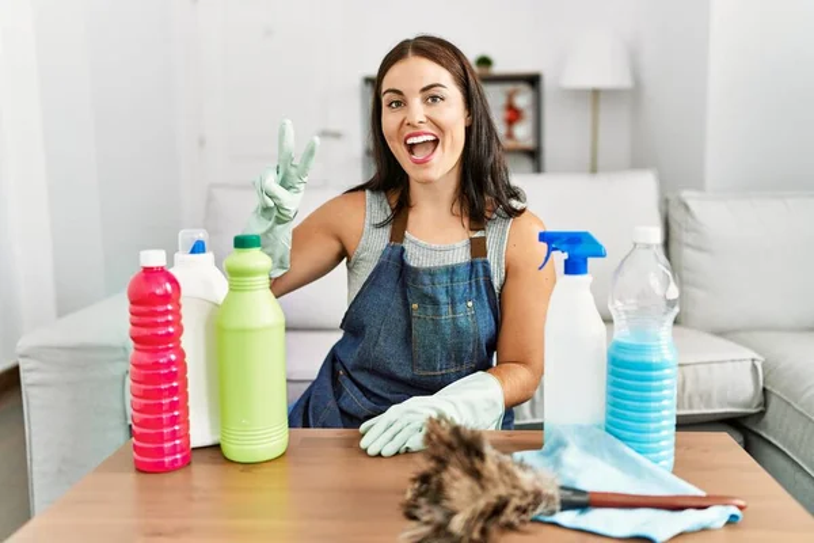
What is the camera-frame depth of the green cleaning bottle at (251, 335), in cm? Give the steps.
Edge pixels: (245, 234), (256, 462)
True span across the view: about 25.9 cm
Apparent span = sqrt((256 - 245)^2 + (462 - 234)^2) = 228 px
Focal length: about 750 px
Distance from the camera = focal length * true span / apparent span = 750 * 25.9 / 228 = 85.2 cm
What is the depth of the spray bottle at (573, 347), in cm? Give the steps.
Edge pixels: (572, 230), (577, 425)
True span across the view: about 21.8 cm
Apparent span = sqrt((577 - 572)^2 + (425 - 230)^2) = 195 px
Distance from the camera = focal length * true span / apparent span = 750 * 21.8 / 195 = 83.8 cm
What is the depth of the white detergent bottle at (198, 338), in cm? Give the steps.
Edge pixels: (193, 229), (218, 443)
True span across the view: about 25.6 cm
Apparent span = sqrt((218 - 193)^2 + (443 - 229)^2) = 215 px
Distance from the camera = focal length * true span / apparent span = 750 * 25.6 / 215 = 89.3 cm
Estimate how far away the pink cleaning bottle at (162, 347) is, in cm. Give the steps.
Edge pixels: (152, 249), (162, 472)
True span across the view: about 25.0 cm
Apparent span = sqrt((162 - 152)^2 + (472 - 249)^2) = 223 px
Distance from the camera = focal length * true span / apparent span = 750 * 25.0 / 223 = 84.1 cm
